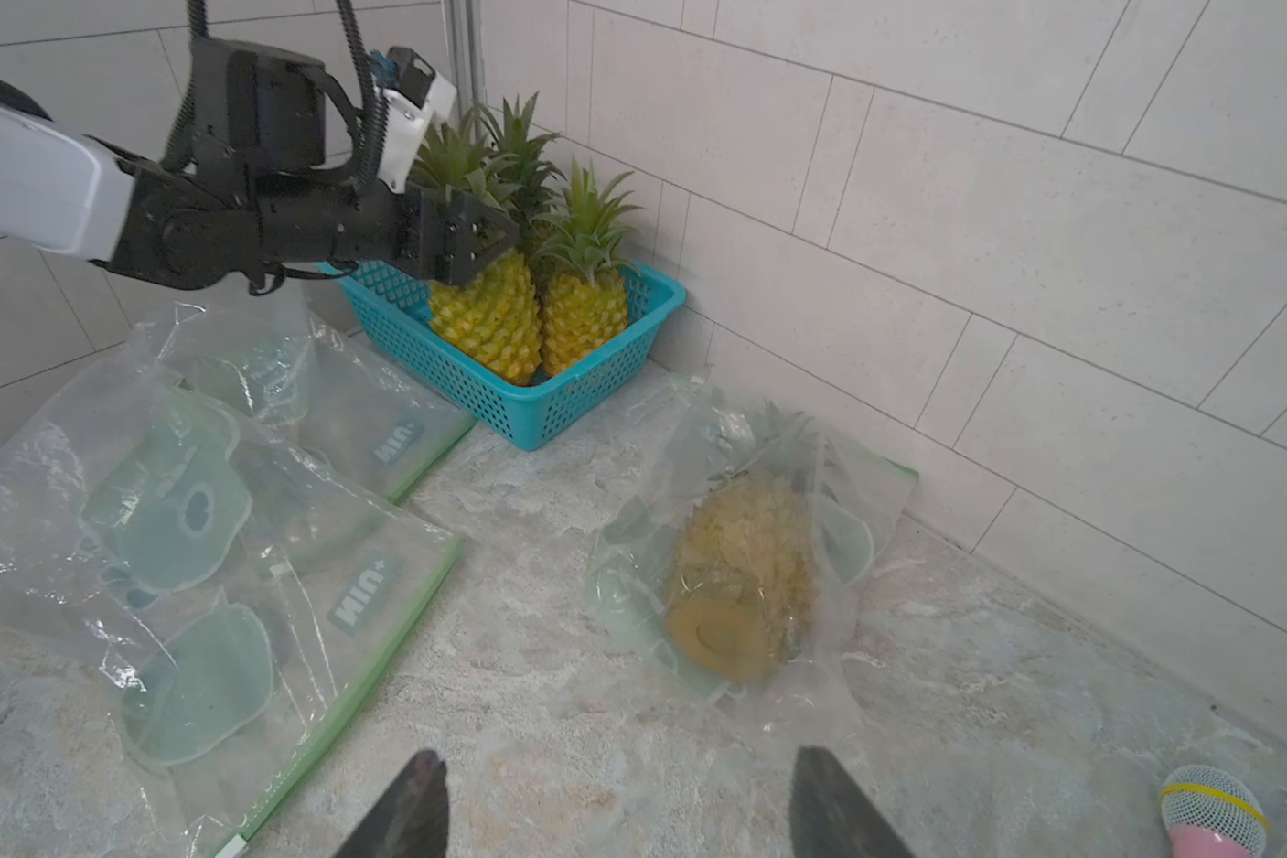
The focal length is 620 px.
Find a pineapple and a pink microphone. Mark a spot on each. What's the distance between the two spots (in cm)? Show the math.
Pineapple: pixel (487, 306), depth ≈ 58.1 cm
Pink microphone: pixel (1205, 841), depth ≈ 39.0 cm
Difference in the image plane ≈ 60.8 cm
Depth difference = 58.1 - 39.0 = 19.1 cm
Total distance = sqrt(difference in the image plane^2 + depth difference^2) = sqrt(60.8^2 + 19.1^2) = 63.7 cm
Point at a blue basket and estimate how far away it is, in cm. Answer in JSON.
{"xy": [554, 403], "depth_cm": 59.7}
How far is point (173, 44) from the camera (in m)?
0.57
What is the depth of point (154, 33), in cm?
55.6
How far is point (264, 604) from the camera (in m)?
0.48
